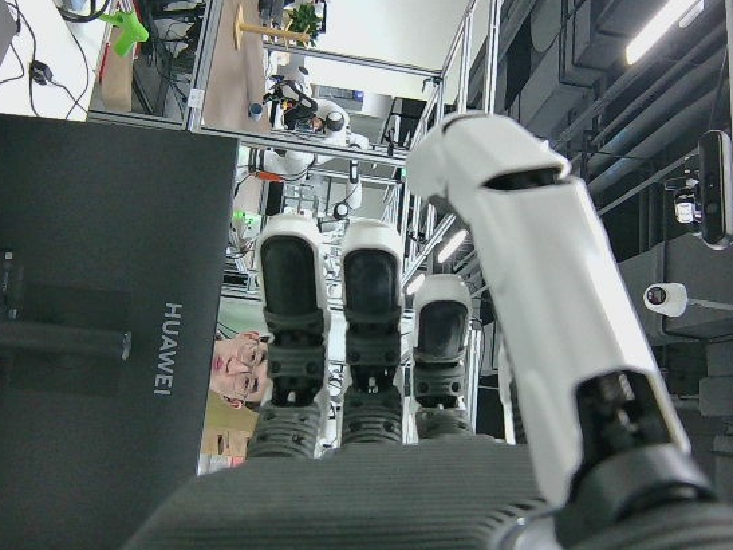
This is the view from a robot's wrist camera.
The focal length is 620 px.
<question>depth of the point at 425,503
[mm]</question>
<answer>162 mm.</answer>
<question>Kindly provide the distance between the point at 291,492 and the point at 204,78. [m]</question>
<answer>I'd say 2.51 m.</answer>
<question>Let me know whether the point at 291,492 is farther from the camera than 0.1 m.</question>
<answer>Yes</answer>
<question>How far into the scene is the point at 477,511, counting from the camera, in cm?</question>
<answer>Depth: 14 cm.</answer>
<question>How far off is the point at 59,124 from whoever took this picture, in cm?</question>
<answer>That's 78 cm.</answer>
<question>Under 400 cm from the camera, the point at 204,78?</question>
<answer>Yes</answer>
